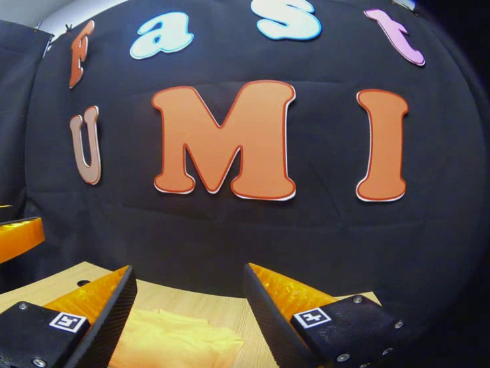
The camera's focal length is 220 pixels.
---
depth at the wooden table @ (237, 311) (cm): 52
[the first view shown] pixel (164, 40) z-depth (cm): 47
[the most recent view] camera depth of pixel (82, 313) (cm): 6
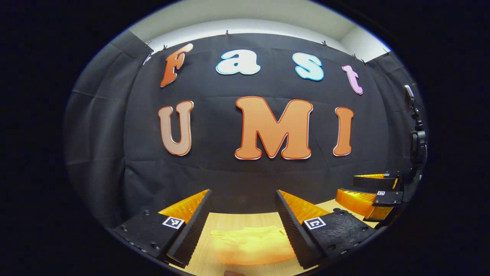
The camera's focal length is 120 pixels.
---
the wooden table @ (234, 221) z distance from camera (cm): 56
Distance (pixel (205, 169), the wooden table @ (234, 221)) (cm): 39
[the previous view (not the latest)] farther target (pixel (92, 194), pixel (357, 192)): pixel (92, 194)
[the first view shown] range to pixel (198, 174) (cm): 50
